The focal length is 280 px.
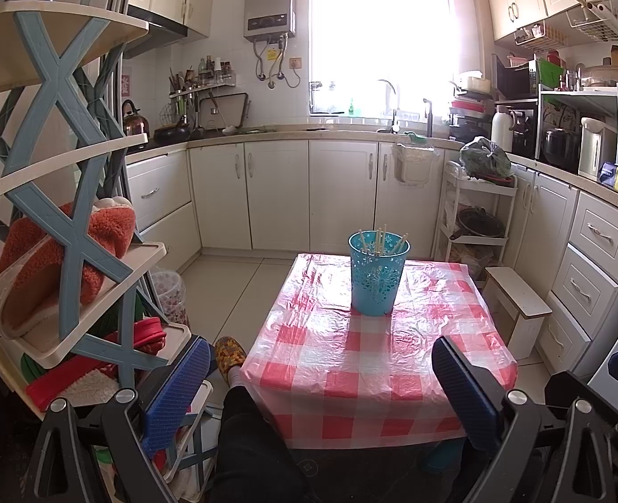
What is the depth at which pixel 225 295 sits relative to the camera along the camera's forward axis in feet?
4.669

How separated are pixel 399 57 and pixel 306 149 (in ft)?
3.680

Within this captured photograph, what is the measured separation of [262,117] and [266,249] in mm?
998

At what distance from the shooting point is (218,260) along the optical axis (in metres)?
1.780

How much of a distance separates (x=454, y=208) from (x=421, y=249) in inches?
16.65

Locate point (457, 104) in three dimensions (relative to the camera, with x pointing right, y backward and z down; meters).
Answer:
(0.930, -1.379, -0.944)

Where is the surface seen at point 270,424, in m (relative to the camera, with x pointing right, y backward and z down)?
(-0.075, -0.434, 0.318)

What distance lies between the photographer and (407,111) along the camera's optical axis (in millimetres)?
1743

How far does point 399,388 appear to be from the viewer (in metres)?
0.405

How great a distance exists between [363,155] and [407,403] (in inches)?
50.29

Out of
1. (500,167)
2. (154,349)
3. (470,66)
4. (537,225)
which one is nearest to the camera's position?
(154,349)

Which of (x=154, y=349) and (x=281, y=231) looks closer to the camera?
(x=154, y=349)

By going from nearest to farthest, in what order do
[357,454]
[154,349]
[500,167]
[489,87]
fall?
[154,349]
[357,454]
[500,167]
[489,87]

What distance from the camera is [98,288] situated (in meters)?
0.241

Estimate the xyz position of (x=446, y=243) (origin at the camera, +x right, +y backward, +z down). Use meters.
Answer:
(0.724, -1.330, -0.048)

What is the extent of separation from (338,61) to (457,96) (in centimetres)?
88.8

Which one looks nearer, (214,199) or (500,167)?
(500,167)

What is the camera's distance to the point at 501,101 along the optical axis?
50.30 inches

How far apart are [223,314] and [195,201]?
31.40 inches

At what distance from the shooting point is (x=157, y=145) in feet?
5.000

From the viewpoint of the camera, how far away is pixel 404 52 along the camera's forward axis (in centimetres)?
156.6

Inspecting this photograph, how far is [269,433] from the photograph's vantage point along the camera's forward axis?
0.406 meters

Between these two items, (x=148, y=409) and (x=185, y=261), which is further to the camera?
(x=185, y=261)
